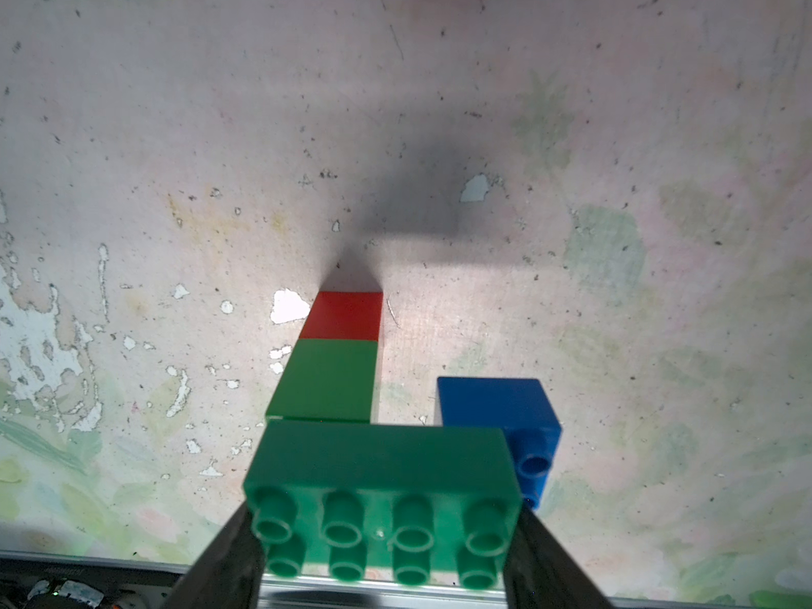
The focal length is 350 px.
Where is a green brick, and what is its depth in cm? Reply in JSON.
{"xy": [391, 490], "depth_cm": 7.1}
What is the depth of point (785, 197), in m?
0.139
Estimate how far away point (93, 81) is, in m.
0.132
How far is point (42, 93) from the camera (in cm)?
13.5
